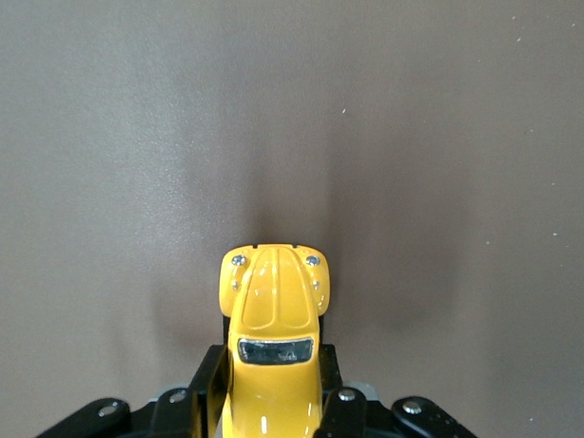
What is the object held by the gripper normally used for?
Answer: It is a toy car, normally used for play or display.
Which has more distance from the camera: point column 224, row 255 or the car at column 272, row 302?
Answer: Point column 224, row 255
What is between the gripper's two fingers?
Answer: a toy car
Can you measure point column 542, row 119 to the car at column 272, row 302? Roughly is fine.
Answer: Around 153 mm
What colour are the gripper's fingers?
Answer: black
